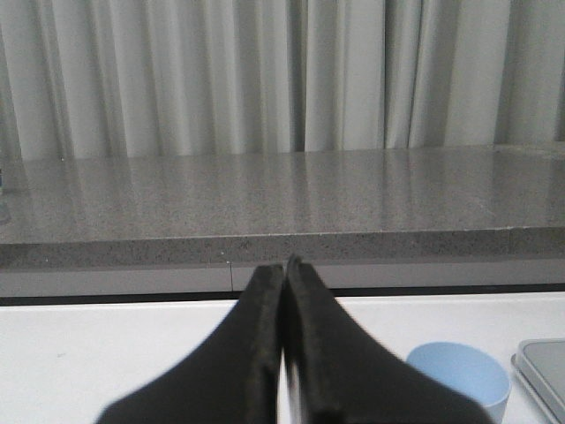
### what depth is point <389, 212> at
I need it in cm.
65.3 centimetres

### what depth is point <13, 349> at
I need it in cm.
51.8 centimetres

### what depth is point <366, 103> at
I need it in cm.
114.8 centimetres

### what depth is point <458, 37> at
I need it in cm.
115.6 centimetres

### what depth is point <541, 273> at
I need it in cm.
60.2 centimetres

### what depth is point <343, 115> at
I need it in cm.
117.7 centimetres

